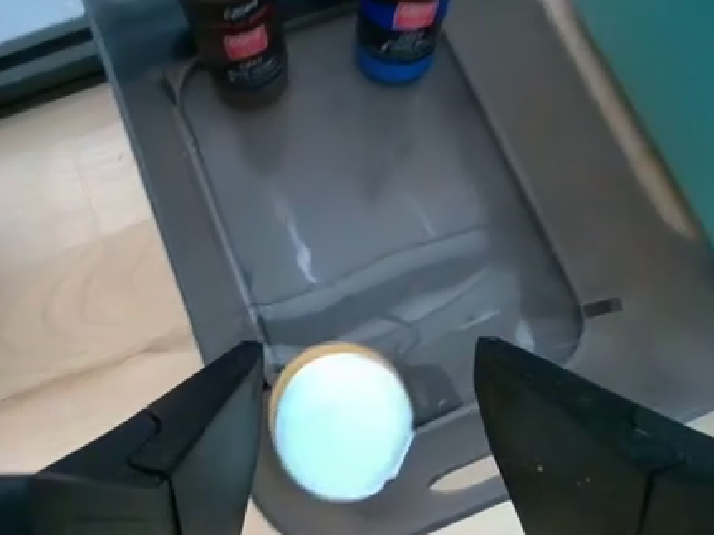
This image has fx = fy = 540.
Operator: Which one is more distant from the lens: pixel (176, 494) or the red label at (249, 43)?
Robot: the red label at (249, 43)
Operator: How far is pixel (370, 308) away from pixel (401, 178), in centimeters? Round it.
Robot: about 6 centimeters
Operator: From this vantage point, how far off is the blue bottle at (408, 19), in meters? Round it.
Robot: about 0.19 meters
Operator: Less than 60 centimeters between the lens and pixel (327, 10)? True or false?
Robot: true
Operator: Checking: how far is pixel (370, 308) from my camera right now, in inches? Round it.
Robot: about 8 inches
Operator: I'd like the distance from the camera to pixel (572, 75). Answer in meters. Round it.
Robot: about 0.24 meters
